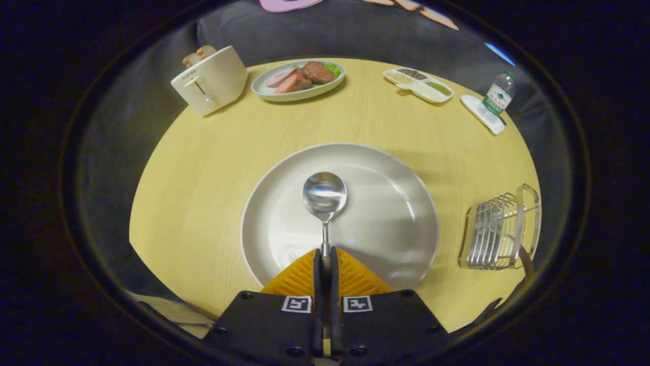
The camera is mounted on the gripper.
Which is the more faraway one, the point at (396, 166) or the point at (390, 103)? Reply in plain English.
The point at (390, 103) is further away.
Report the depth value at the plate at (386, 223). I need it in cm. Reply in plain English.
17.4 centimeters, roughly.
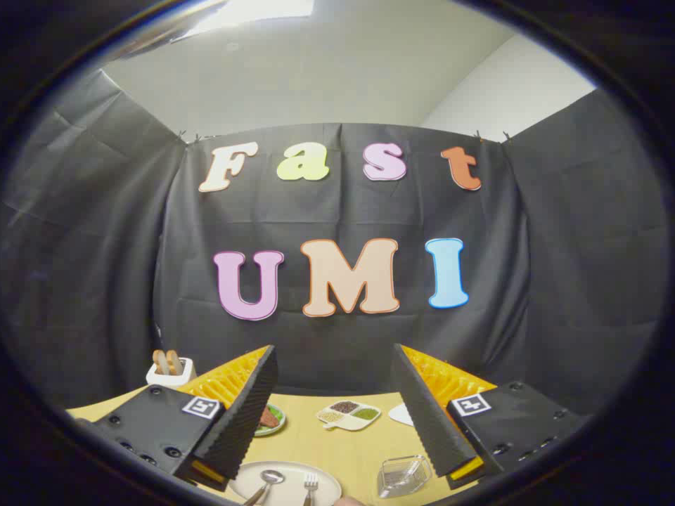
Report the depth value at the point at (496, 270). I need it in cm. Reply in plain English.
73.4 centimeters, roughly.
